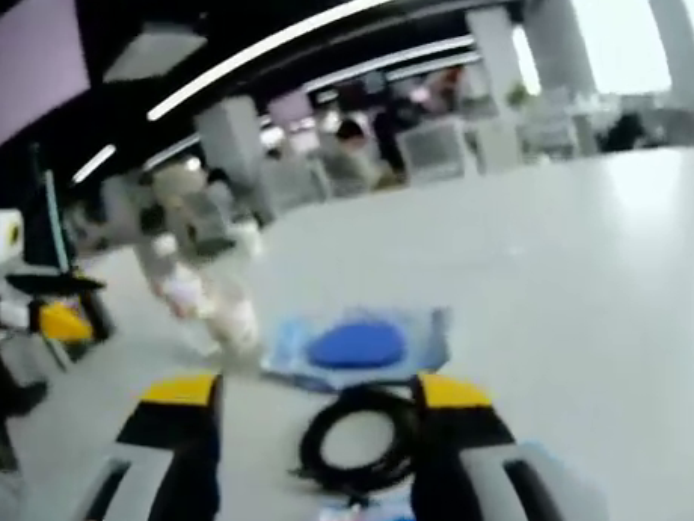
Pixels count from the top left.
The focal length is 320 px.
Could you estimate how far the blue pouch seen at (356, 343) is from the camera?
a) 0.36m
b) 0.17m
c) 0.08m
d) 0.76m
Answer: a
Could you estimate how far the spot at (340, 305) is from the camera?
a) 0.97m
b) 1.38m
c) 0.47m
d) 0.68m
Answer: c
Could you estimate how far the spot at (305, 47) is from the camera?
a) 4.23m
b) 16.08m
c) 8.24m
Answer: a
Could you estimate how far the spot at (285, 129) is from the camera?
a) 3.39m
b) 1.67m
Answer: a
